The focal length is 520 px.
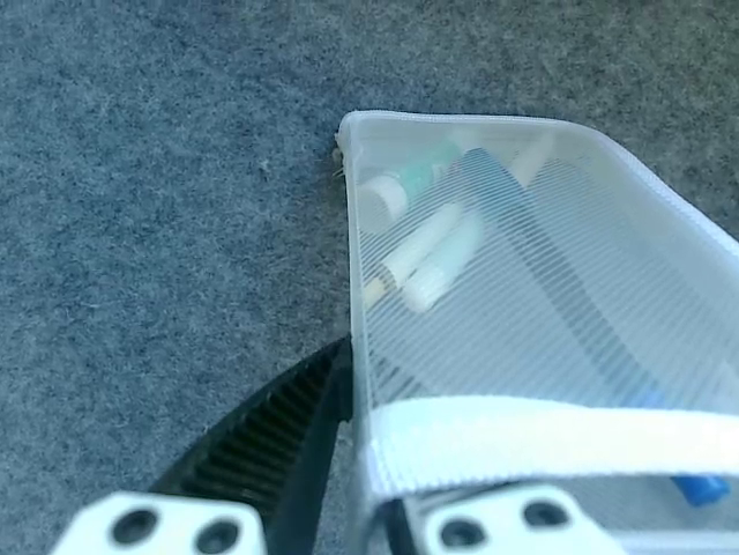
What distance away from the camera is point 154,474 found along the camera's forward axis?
24.6 cm

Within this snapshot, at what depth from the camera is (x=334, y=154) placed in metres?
0.261

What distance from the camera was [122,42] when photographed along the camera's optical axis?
0.265 metres

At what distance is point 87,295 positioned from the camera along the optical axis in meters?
0.253

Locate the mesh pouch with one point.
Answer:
(520,290)

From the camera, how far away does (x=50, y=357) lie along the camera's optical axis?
0.820 ft

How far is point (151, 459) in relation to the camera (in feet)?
0.806

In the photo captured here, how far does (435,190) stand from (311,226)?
0.207 feet

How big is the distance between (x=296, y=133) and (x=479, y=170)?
0.303 ft

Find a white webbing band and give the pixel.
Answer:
(543, 444)

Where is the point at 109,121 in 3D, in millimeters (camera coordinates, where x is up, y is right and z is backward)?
(77, -128, -261)

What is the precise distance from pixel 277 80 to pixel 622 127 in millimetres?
174

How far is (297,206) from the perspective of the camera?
258 millimetres

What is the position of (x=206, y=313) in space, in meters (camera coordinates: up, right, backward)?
(-0.018, -0.078, -0.253)

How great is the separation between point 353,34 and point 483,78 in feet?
0.227

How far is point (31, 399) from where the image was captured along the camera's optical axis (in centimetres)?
24.8
